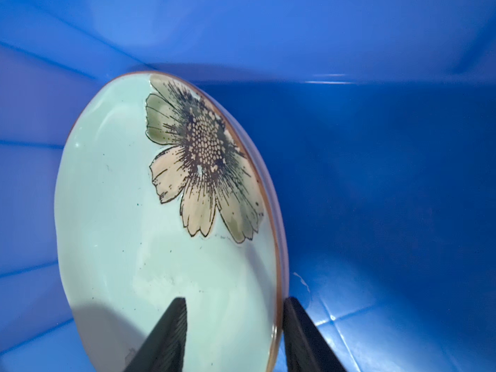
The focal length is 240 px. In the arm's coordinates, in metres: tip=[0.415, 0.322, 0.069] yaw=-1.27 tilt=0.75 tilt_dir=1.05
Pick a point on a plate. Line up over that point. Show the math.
Plate: at (126, 209)
Going straight down, the gripper lands at: (255, 293)
Error right in the image: about -0.104 m
Error up in the image: about 0.033 m
Image right, in the arm's axes = (cos(yaw), sin(yaw)) = (cos(-1.27), sin(-1.27)) = (0.296, -0.955)
Image up, in the arm's axes = (-sin(yaw), cos(yaw)) = (0.955, 0.296)
Move = error right * image right + error up * image up = -0.104 * (0.296, -0.955) + 0.033 * (0.955, 0.296) = (0.001, 0.109) m
New position = tip + move = (0.415, 0.322) + (0.001, 0.109) = (0.416, 0.431) m
Distance to move = sqrt(0.001^2 + 0.109^2) = 0.109 m
Lined up already (within 0.02 m)? 0.109 >= 0.02, so no
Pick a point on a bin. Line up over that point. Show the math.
Bin: at (10, 118)
Going straight down, the gripper lands at: (255, 293)
Error right in the image: about -0.169 m
Error up in the image: about 0.093 m
Image right, in the arm's axes = (cos(yaw), sin(yaw)) = (cos(-1.27), sin(-1.27)) = (0.296, -0.955)
Image up, in the arm's axes = (-sin(yaw), cos(yaw)) = (0.955, 0.296)
Move = error right * image right + error up * image up = -0.169 * (0.296, -0.955) + 0.093 * (0.955, 0.296) = (0.039, 0.189) m
New position = tip + move = (0.415, 0.322) + (0.039, 0.189) = (0.454, 0.511) m
Distance to move = sqrt(0.039^2 + 0.189^2) = 0.193 m
Lined up already (within 0.02 m)? 0.193 >= 0.02, so no
